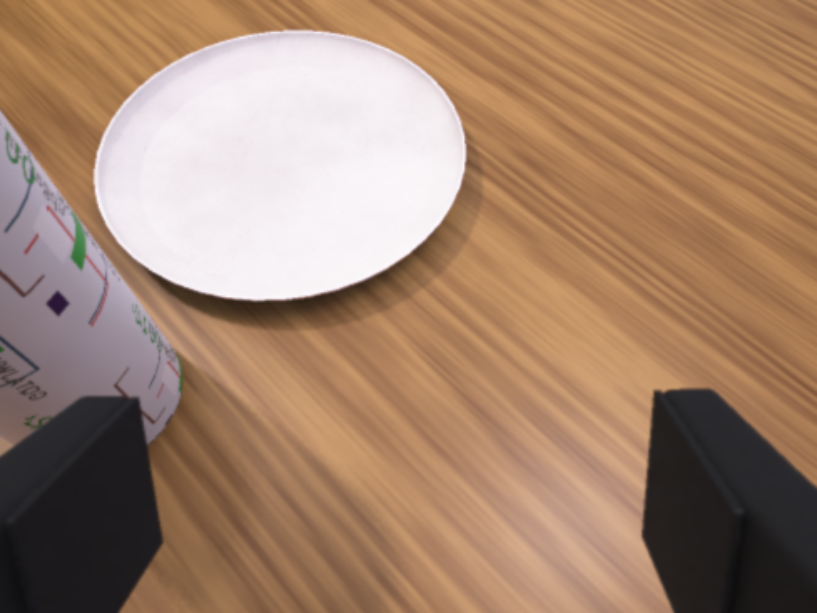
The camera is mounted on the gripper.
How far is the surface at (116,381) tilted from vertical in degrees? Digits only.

0

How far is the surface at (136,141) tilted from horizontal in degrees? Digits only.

31

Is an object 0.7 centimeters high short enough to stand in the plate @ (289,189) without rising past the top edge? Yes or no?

Yes.

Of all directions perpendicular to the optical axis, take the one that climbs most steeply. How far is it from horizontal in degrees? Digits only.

29

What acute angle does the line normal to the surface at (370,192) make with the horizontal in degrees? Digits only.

90

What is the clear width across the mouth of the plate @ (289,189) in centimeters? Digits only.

15.5

